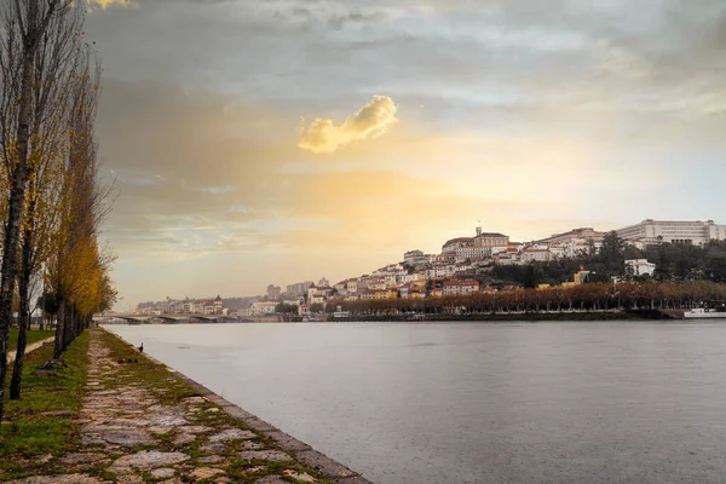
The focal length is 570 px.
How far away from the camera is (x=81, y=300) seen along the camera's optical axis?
37.0 m

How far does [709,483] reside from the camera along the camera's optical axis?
10844 mm

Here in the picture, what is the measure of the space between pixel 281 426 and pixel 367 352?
36.4 metres

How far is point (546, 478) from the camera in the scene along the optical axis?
11125mm

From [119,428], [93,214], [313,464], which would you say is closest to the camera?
[313,464]

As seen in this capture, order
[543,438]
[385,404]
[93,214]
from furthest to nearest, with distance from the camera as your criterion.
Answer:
[93,214] > [385,404] > [543,438]

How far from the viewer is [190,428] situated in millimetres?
10992

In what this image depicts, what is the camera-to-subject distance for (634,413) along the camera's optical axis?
18.6 meters

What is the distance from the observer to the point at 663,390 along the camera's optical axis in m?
24.1

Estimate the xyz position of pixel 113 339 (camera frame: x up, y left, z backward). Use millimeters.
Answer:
(-9794, 25124, -57344)

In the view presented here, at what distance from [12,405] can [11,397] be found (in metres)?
1.35

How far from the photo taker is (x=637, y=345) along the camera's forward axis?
55219 mm

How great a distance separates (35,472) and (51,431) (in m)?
2.74

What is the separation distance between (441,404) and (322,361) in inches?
916

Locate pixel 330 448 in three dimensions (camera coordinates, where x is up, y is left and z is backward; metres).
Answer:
(-4.91, 0.76, -13.56)

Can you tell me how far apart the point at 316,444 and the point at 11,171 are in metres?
8.92

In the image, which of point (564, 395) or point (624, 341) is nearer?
point (564, 395)

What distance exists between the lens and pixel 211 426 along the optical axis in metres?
11.3

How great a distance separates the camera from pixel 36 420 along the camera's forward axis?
1127 cm

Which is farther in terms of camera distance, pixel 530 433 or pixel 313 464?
pixel 530 433

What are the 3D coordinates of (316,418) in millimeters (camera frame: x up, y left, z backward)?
(-5528, 1463, -17906)

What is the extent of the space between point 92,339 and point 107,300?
88.7 ft

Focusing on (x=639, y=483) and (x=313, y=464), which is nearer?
(x=313, y=464)
